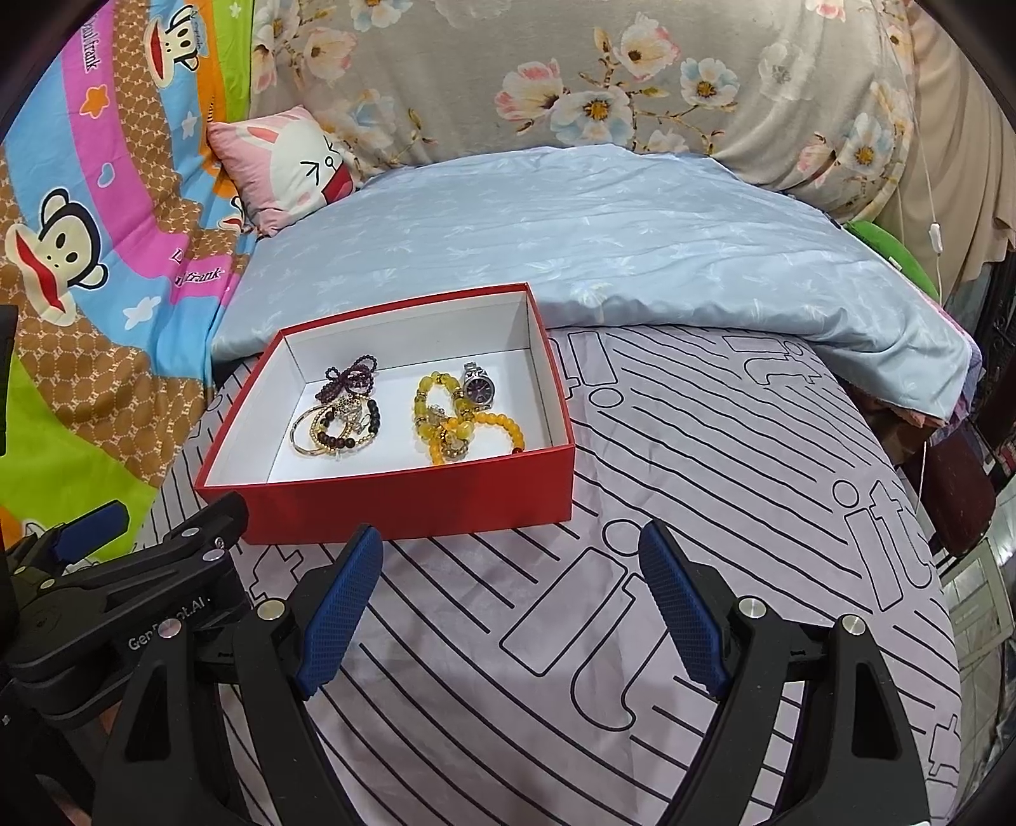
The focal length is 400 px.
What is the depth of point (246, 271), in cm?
53.2
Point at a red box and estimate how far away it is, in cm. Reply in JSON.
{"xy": [386, 483], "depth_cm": 18.3}
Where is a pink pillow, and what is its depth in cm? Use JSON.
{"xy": [287, 168], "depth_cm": 64.6}
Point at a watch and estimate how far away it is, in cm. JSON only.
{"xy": [477, 385], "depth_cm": 29.1}
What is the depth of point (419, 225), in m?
0.543
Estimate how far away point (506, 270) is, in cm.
39.4
